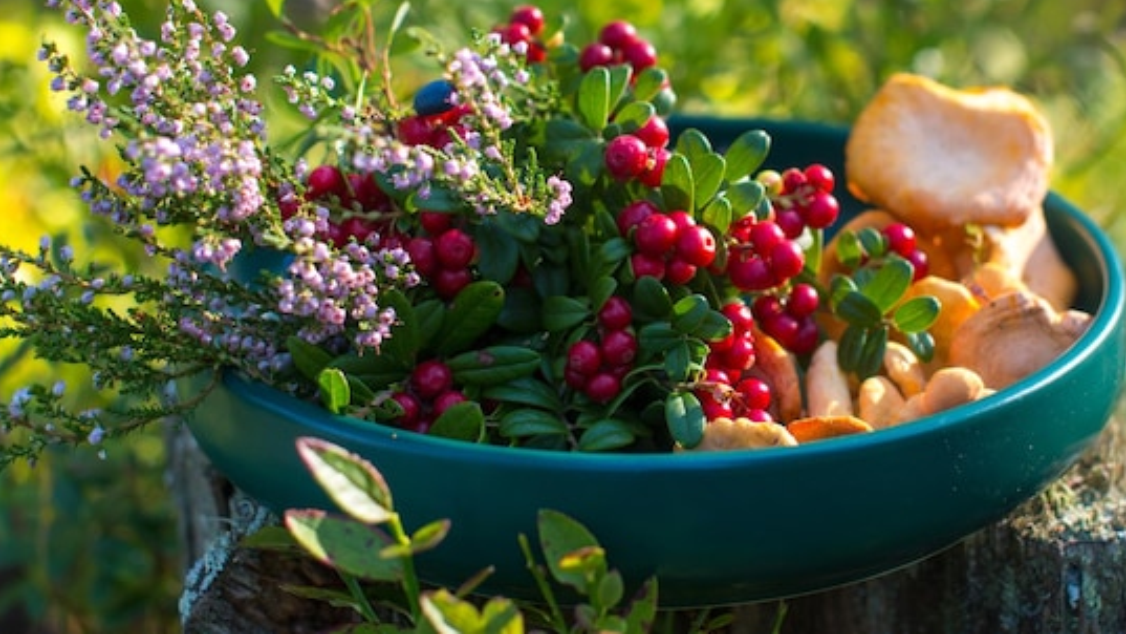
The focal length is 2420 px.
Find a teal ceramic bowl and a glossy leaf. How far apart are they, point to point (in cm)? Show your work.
Teal ceramic bowl: pixel (720, 492), depth: about 55.5 cm
Glossy leaf: pixel (344, 544), depth: about 55.4 cm
Difference across the image: about 8.7 cm
Depth difference = 55.5 - 55.4 = 0.1 cm
Distance = sqrt(difference across the image^2 + depth difference^2) = sqrt(8.7^2 + 0.1^2) = 8.7 cm
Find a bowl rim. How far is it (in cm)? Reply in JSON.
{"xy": [724, 458], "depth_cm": 55.5}
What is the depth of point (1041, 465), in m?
0.600
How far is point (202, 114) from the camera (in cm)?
55.5
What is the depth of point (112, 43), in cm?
55.5
